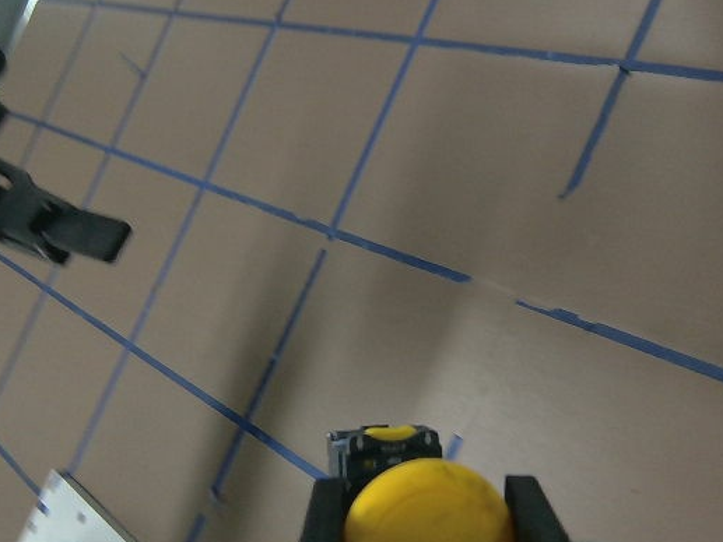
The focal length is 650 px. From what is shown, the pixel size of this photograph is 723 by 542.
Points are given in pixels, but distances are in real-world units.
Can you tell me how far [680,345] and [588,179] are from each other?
17.0 centimetres

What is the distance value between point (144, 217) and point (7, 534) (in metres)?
0.482

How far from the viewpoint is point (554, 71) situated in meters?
0.637

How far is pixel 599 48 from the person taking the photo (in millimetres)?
618

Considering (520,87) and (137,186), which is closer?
(520,87)

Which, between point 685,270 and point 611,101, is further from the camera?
point 611,101

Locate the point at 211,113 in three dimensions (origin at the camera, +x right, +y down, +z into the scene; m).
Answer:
(-0.207, -0.218, 0.912)

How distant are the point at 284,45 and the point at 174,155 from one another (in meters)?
0.223

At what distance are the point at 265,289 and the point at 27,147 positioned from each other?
0.671 meters

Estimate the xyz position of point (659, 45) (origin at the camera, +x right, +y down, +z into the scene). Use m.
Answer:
(0.270, -0.205, 0.587)

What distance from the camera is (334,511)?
0.457 feet

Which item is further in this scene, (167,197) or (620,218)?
(167,197)

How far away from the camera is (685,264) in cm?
52.5

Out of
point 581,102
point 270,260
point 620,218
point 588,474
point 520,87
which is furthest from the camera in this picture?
point 270,260

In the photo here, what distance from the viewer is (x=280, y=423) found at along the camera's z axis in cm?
70.5

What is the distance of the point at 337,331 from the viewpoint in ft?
2.282

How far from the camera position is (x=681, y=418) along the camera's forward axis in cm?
49.6

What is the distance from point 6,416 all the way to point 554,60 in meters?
0.906

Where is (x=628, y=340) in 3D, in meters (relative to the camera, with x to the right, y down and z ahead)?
(0.221, 0.057, 0.533)

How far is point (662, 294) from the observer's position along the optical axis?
0.528 metres

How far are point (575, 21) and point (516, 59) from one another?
0.065 meters

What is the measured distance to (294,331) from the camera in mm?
728

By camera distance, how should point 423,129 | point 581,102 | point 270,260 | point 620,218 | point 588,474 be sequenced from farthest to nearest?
point 270,260 → point 423,129 → point 581,102 → point 620,218 → point 588,474
